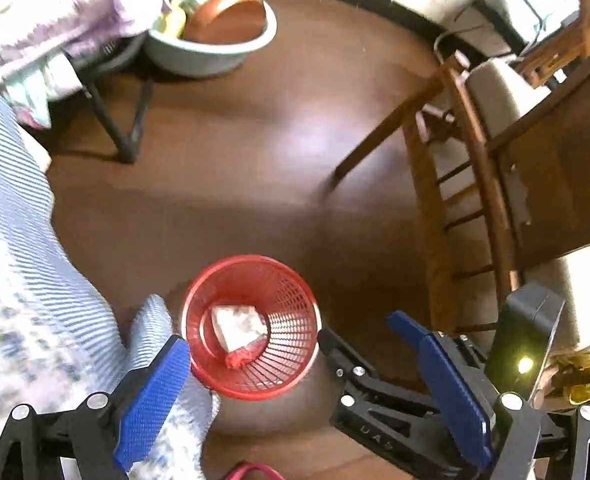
> What depth does the camera see pixel (501, 224) at? I need it in m.
0.331m.
> What is the distance between the camera and pixel (451, 364)? I need it in m.
0.086m.
> How far are pixel (429, 104) and pixel (332, 456) from each other? I need it in m.
0.787m.
> Which sits in front relative to the camera, pixel (332, 456) or pixel (147, 414)?
Pixel (147, 414).
> What distance separates pixel (429, 104) from the camera? I need it in m.
0.535m.
> Can you tell how far pixel (328, 270) is from the camera? I need it in m.
0.696m.
> Please tell me the depth of pixel (92, 111) as seen from the camera. I need it in m.
0.589m.
> distance pixel (92, 111) and pixel (147, 414)
I need it in m.
0.780m.
